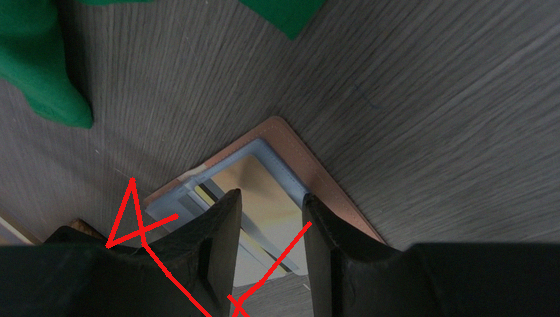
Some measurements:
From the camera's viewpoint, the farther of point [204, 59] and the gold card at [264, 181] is the gold card at [264, 181].
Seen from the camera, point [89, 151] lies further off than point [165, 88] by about 7.7 cm.
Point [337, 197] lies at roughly 14.2 cm from the camera.
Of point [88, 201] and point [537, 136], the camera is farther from point [88, 201].
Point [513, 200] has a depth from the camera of 10.9 cm.
